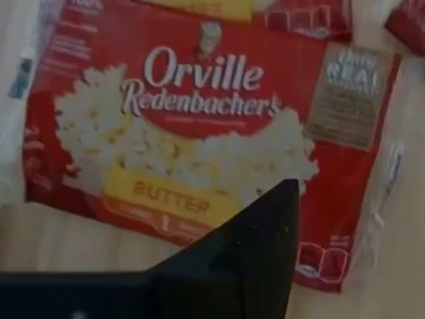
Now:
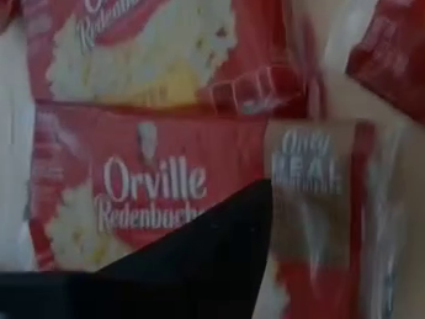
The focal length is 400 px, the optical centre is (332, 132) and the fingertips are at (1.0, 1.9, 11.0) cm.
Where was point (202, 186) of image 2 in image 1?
[256, 81]
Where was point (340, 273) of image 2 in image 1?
[362, 152]
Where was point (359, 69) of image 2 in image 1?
[394, 23]
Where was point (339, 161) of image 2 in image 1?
[381, 75]
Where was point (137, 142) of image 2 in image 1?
[197, 38]
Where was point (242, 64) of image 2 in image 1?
[301, 1]
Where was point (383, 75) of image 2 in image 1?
[413, 29]
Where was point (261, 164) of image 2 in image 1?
[318, 69]
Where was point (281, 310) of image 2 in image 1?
[311, 179]
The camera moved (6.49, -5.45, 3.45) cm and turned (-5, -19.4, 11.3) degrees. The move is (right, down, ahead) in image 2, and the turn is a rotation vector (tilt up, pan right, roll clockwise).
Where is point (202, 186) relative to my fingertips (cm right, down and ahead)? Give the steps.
Match in image 1: (256, 81)
Lens distortion: small
With the camera's turn undone = (256, 81) rotated by (5, 19.4, -11.3) degrees = (380, 48)
Disparity in x = 380 - 202 = 178 px
Pixels from centre = 380 - 332 = 48 px
Depth = (focal length * move right - pixels from centre * move ahead) / disparity = (400 * 6.49 - 48 * 3.45) / 178 = (2596 - 165.6) / 178 = 2430.4 / 178 = 13.7 cm
Right of the camera = (x - centre x) * depth / focal length = (202 - 332) * 13.7 / 400 = -4.5 cm
Down from the camera = (y - centre y) * depth / focal length = (186 - 132) * 13.7 / 400 = 1.8 cm
Offset = (right, down, depth) - fingertips = (-4.5, 1.8, 13.7) - (1.0, 1.9, 11.0) = (-5.5, -0.1, 2.7) cm
Between the fingers? no
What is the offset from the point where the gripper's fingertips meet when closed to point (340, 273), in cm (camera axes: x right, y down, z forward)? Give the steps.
Match in image 1: (362, 152)
Lens distortion: small
With the camera's turn undone = (362, 152) rotated by (5, 19.4, -11.3) degrees = (507, 96)
Disparity in y = 96 - 273 = -177 px
Pixels from centre = 96 - 132 = -36 px
Depth = (focal length * move down - pixels from centre * move ahead) / disparity = (400 * (-5.45) - (-36) * 3.45) / (-177) = (-2180 - (-124.2)) / (-177) = -2055.8 / (-177) = 11.6 cm
Right of the camera = (x - centre x) * depth / focal length = (340 - 332) * 11.6 / 400 = 0.2 cm
Down from the camera = (y - centre y) * depth / focal length = (273 - 132) * 11.6 / 400 = 4.1 cm
Offset = (right, down, depth) - fingertips = (0.2, 4.1, 11.6) - (1.0, 1.9, 11.0) = (-0.8, 2.2, 0.6) cm
Between the fingers? no
